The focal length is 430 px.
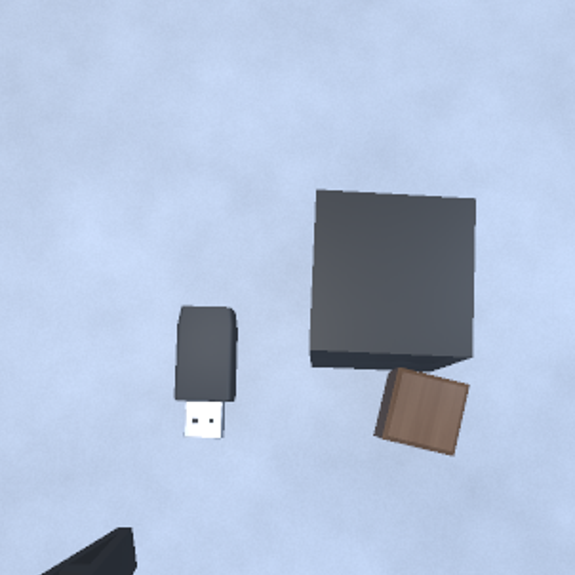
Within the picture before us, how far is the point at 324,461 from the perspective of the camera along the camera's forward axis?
13.7 cm

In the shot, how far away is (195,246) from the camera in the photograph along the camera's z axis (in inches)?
6.39

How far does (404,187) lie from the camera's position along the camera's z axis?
16.3 centimetres

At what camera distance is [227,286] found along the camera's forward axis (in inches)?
6.19

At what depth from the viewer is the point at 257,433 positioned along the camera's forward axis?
14.2 centimetres

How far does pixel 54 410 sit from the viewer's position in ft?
0.489

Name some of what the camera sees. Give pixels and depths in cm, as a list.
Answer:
- block [393, 280]: 11.1 cm
- plug [206, 368]: 14.0 cm
- cube [421, 410]: 11.9 cm

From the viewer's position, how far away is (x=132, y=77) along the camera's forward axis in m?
0.182

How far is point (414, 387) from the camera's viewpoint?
0.397ft
